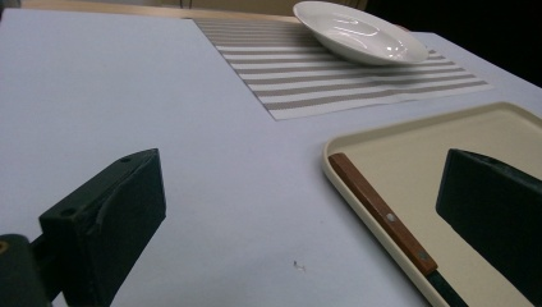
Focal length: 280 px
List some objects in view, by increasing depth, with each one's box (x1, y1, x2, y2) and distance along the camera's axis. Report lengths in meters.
1. beige tray: [322, 102, 542, 307], 0.248 m
2. striped placemat: [194, 19, 492, 120], 0.331 m
3. white plate: [293, 1, 428, 65], 0.474 m

